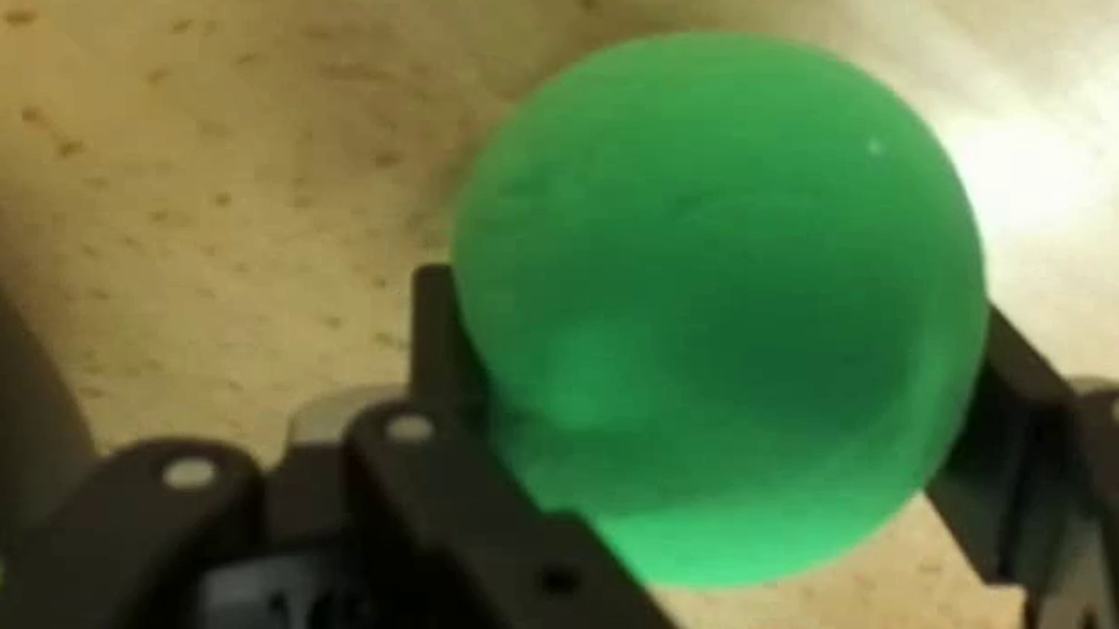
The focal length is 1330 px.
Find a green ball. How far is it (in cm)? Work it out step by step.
Position in the image: (718, 200)
Endpoints: (658, 39), (799, 573)
Size in pixels = sqrt((799 - 658)^2 + (573 - 39)^2) = 552 px
Actual size: about 5.8 cm
Distance from the camera = focal length * actual size / size in pixels = 1330 * 5.8 / 552 = 14.0 cm
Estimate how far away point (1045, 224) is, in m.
0.18
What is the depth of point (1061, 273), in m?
0.19
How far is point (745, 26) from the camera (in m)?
0.16
